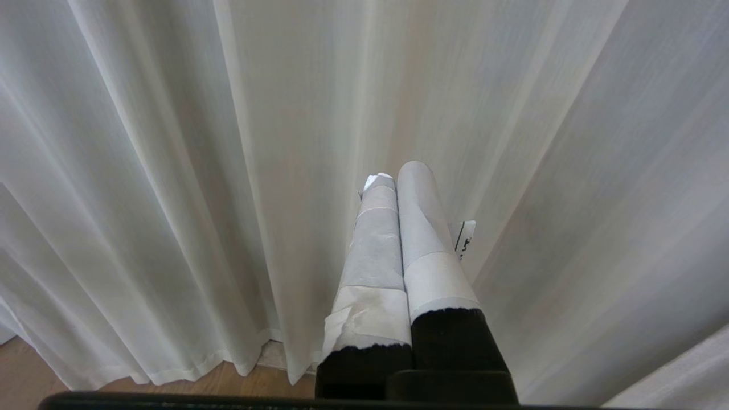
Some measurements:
Prompt: Tell me which of point (424, 136) and point (235, 387) sits nearer to the lens.
(1) point (424, 136)
(2) point (235, 387)
Response: (1)

Prompt: So how far is point (235, 387) from point (414, 130)?
(1) 305.7 centimetres
(2) 92.1 centimetres
(3) 137.3 centimetres
(4) 204.9 centimetres
Response: (2)

Prompt: i need the depth for point (287, 368)
(1) 92.6 centimetres
(2) 48.1 centimetres
Response: (1)

